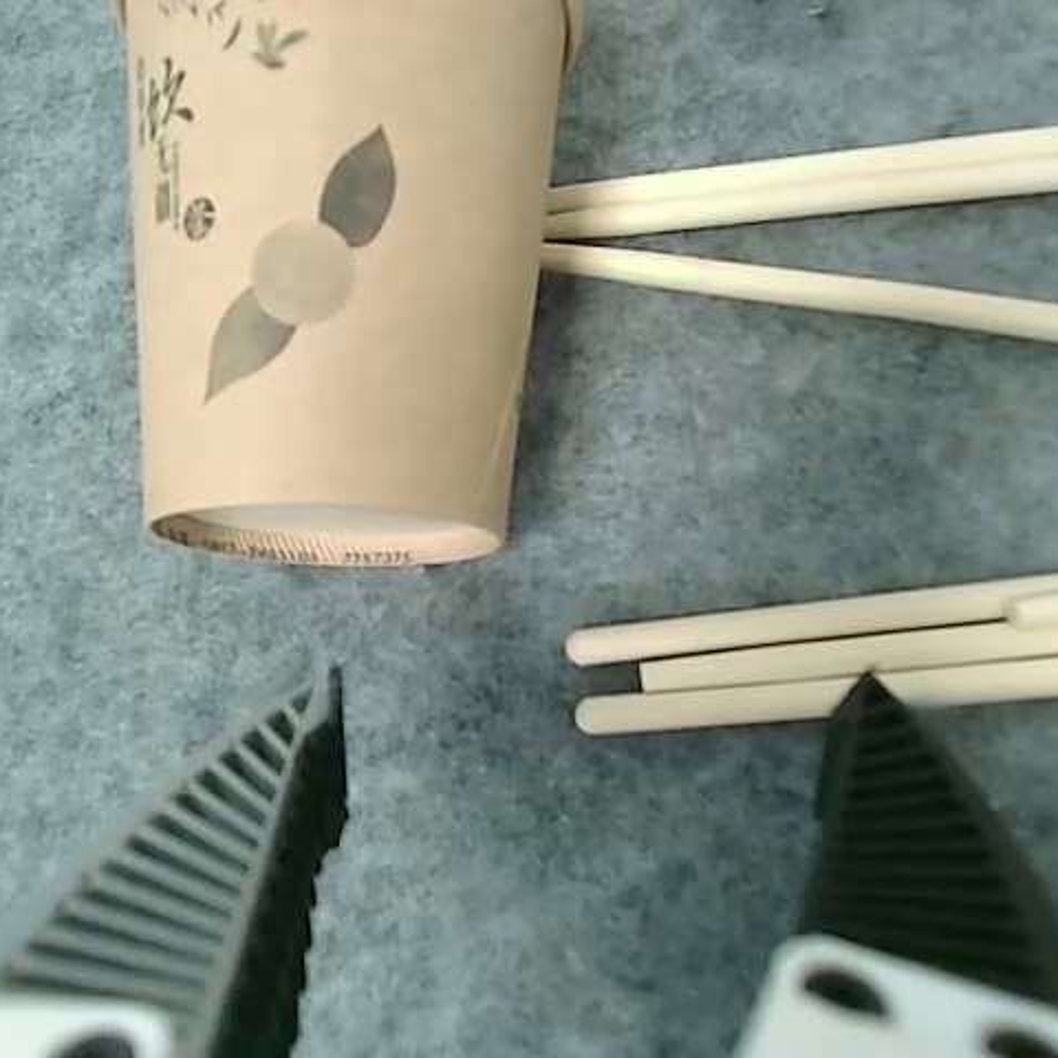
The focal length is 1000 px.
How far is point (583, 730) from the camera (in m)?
0.142
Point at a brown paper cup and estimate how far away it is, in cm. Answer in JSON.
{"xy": [342, 155], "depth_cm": 11.8}
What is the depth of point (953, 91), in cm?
15.7
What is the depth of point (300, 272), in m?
0.117
